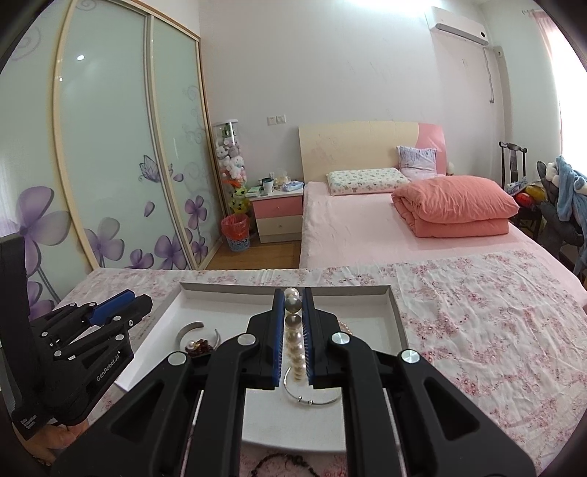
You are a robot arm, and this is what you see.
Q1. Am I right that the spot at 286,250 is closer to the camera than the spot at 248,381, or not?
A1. no

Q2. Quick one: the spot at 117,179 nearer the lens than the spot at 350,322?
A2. no

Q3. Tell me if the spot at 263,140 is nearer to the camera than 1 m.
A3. no

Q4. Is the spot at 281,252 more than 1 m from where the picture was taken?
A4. yes

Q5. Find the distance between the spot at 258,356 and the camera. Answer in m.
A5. 0.073 m

